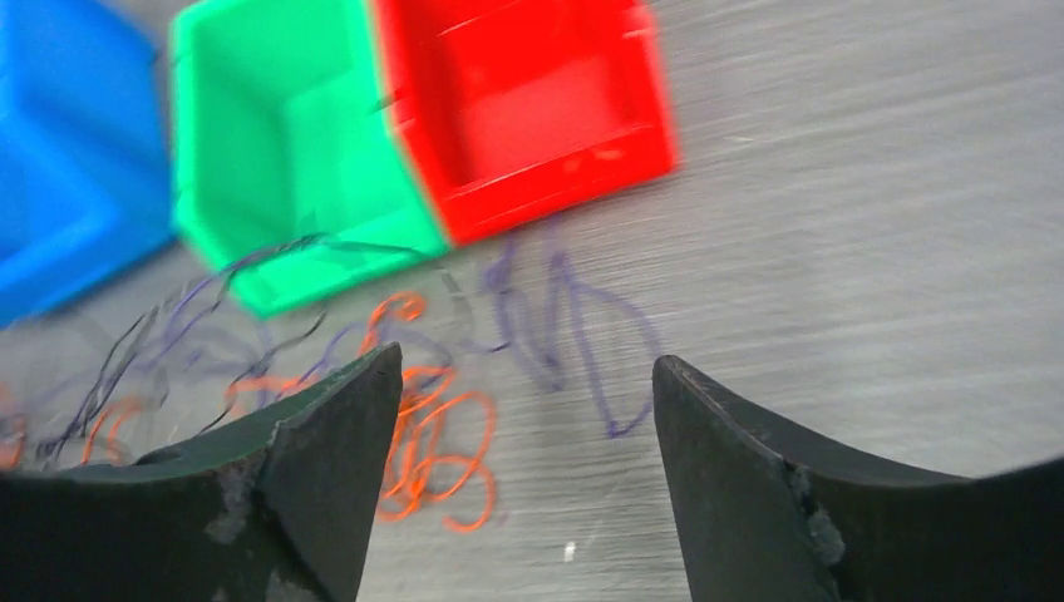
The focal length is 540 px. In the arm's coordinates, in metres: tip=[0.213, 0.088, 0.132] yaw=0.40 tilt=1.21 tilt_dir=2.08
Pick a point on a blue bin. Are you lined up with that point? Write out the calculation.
Blue bin: at (83, 143)
Where the gripper would land if lowered vertically: (601, 413)
Gap right in the picture ≈ -0.289 m
Gap up in the picture ≈ 0.155 m
Picture right, in the arm's axes = (cos(yaw), sin(yaw)) = (cos(0.40), sin(0.40)) = (0.921, 0.389)
Picture up, in the arm's axes = (-sin(yaw), cos(yaw)) = (-0.389, 0.921)
Move = gap right × picture right + gap up × picture up = -0.289 × (0.921, 0.389) + 0.155 × (-0.389, 0.921) = (-0.326, 0.030) m
Target = tip + move = (0.213, 0.088) + (-0.326, 0.030) = (-0.113, 0.118) m
Length of the move = √((-0.326)² + 0.030²) = 0.327 m
Lined up (within 0.02 m)? 0.327 ≥ 0.02, so no
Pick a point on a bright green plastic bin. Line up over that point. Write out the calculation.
Bright green plastic bin: at (290, 169)
Where the gripper would land if lowered vertically: (601, 413)
Gap right in the picture ≈ -0.200 m
Gap up in the picture ≈ 0.163 m
Picture right, in the arm's axes = (cos(yaw), sin(yaw)) = (cos(0.40), sin(0.40)) = (0.921, 0.389)
Picture up, in the arm's axes = (-sin(yaw), cos(yaw)) = (-0.389, 0.921)
Move = gap right × picture right + gap up × picture up = -0.200 × (0.921, 0.389) + 0.163 × (-0.389, 0.921) = (-0.248, 0.072) m
Target = tip + move = (0.213, 0.088) + (-0.248, 0.072) = (-0.035, 0.160) m
Length of the move = √((-0.248)² + 0.072²) = 0.258 m
Lined up already (within 0.02 m)? 0.258 ≥ 0.02, so no
